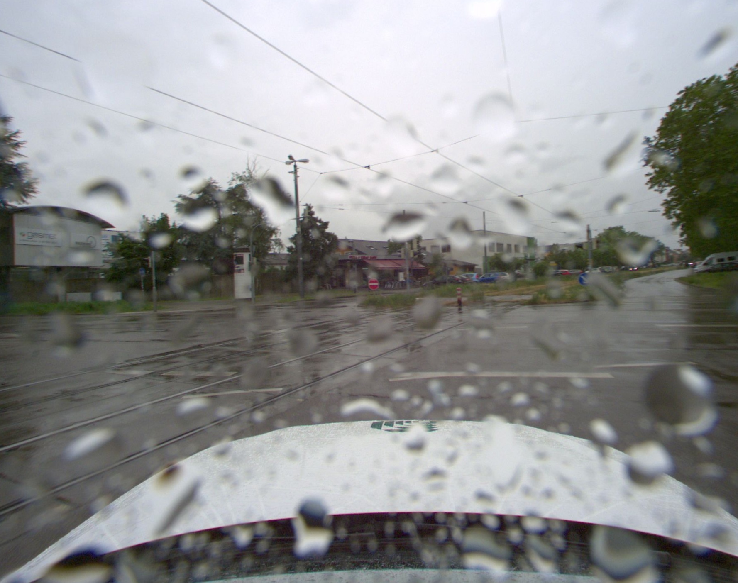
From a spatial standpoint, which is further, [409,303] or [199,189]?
[199,189]

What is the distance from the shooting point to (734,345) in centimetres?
643

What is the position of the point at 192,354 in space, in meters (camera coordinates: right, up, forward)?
(-3.75, -1.33, 9.08)

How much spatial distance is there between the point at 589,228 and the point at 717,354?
639 inches

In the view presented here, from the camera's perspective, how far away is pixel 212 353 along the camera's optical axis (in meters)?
9.12

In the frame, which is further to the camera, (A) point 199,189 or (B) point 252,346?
(A) point 199,189

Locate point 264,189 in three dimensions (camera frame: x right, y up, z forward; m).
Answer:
(-10.22, 10.09, 40.30)

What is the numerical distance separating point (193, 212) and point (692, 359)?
2639 inches

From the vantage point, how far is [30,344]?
11887 mm

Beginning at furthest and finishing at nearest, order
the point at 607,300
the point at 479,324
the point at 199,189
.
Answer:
the point at 199,189 > the point at 607,300 > the point at 479,324

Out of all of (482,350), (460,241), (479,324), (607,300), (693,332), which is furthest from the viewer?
(460,241)

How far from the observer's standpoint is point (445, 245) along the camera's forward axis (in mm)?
78249

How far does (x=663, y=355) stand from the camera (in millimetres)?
6011

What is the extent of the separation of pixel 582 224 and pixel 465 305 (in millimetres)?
6194

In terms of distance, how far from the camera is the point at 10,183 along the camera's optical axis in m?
36.5

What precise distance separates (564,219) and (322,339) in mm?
13100

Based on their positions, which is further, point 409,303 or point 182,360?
point 409,303

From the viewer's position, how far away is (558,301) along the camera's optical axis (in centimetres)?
1652

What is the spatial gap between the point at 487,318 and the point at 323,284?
3705cm

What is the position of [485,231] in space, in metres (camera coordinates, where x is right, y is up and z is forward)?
(22.15, 11.17, 73.81)

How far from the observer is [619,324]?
9.28 meters

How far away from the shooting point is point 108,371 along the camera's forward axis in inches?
304

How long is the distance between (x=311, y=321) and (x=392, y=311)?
19.1ft
